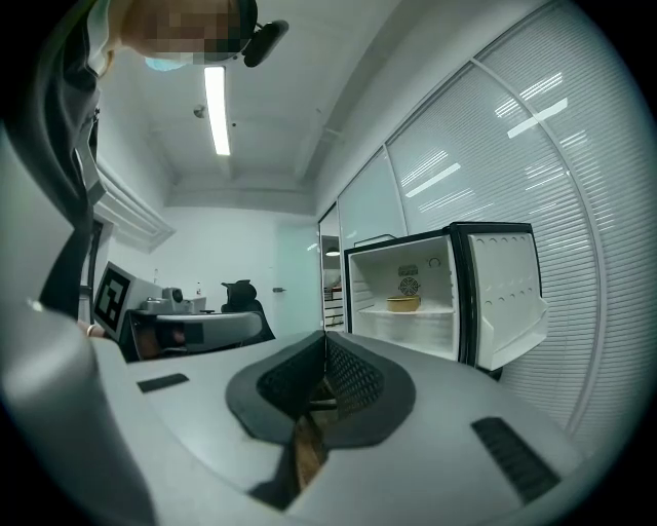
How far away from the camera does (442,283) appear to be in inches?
22.16

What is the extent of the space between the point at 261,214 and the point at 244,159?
3.733 feet

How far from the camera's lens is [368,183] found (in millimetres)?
1577

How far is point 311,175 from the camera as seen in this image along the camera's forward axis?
10.228 feet

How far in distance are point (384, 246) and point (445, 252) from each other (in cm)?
29.2

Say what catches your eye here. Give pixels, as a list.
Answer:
- fridge (411, 298)

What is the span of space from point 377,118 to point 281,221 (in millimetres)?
2259

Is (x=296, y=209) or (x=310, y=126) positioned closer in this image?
(x=310, y=126)

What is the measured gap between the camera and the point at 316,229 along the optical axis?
10.184 ft

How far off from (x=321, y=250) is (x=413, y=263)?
2.378 m

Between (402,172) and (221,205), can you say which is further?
(221,205)

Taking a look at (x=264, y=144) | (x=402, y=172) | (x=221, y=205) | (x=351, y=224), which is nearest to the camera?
(x=402, y=172)

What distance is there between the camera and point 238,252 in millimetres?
2446

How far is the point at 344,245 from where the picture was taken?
2065 millimetres

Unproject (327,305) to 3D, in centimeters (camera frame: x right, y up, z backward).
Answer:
(-1.6, -86.6, -282.1)

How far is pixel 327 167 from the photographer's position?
2591mm

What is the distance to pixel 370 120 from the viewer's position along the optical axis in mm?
1451

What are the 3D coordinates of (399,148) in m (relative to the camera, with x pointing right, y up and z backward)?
(0.633, 0.989, -1.141)
